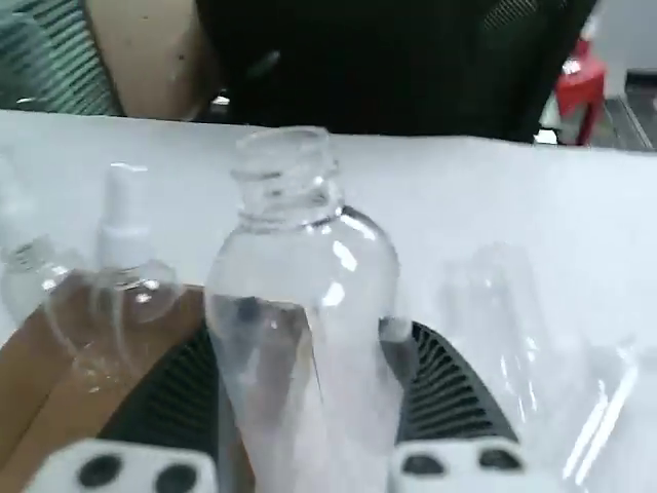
Q: Depth order question: does point [387, 38] come after point [468, 286] going away from the camera?
A: yes
Q: I'm trying to tell which is farther from the camera, point [620, 31] or point [171, 327].
A: point [620, 31]
Q: Quick check: how far is point [477, 248] from point [18, 155]?
A: 46 cm
Q: What's the as-the-crow-flies distance from point [468, 286] to point [620, 31]?
A: 190 cm
